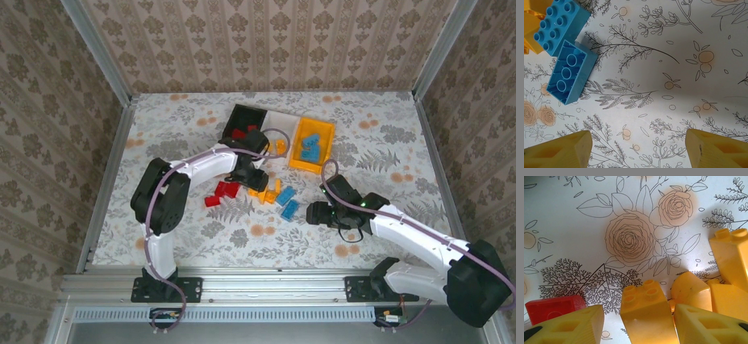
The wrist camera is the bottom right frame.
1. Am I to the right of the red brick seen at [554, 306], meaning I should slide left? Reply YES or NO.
YES
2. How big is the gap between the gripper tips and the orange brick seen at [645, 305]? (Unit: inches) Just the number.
0.4
